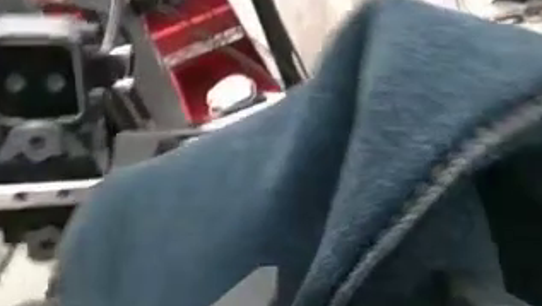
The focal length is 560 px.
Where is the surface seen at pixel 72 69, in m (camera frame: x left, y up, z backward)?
(0.099, 0.041, -0.286)

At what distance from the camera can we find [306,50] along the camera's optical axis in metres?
2.02

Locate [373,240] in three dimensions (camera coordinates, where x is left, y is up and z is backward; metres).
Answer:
(-0.017, -0.015, -0.090)

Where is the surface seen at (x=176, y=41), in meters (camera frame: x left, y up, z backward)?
(0.331, 0.391, -2.021)

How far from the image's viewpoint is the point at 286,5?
1965 millimetres

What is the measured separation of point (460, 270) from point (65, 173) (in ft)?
0.77

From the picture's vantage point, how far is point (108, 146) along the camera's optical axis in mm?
315

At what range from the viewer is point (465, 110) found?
92mm

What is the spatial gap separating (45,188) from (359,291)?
0.720ft

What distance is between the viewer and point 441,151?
90 millimetres

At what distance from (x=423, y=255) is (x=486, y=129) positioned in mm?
24

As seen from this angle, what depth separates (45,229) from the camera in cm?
28.2

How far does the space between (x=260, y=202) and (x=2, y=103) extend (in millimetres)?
214

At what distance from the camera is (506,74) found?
0.10 metres

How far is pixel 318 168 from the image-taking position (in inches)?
4.45

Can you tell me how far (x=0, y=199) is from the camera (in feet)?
0.88

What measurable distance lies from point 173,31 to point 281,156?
77.24 inches
